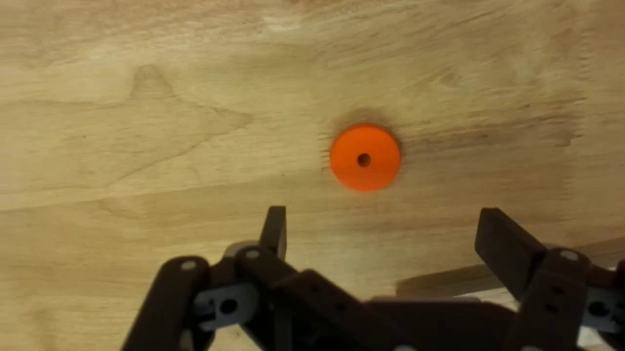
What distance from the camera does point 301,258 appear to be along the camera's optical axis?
22.0 centimetres

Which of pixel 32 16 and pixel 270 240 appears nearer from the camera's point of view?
pixel 270 240

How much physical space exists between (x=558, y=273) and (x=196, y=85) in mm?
174

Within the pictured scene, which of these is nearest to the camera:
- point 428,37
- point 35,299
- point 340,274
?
point 428,37

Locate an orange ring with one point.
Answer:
[364,157]

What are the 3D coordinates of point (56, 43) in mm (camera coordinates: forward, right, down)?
(185, -133, -69)

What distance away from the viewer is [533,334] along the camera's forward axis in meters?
0.074

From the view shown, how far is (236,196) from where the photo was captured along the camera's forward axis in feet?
0.684

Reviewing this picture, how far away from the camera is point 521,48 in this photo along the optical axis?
172mm

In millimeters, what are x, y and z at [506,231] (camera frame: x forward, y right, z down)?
(136, 73, 21)

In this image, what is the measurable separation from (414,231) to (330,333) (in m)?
0.142

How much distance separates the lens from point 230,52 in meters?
0.181

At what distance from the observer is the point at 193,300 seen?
94 mm

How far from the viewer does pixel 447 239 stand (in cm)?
20.9

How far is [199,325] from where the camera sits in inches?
3.94

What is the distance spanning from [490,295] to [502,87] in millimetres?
118

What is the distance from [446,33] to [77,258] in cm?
25.5

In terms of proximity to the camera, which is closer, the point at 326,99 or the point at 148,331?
the point at 148,331
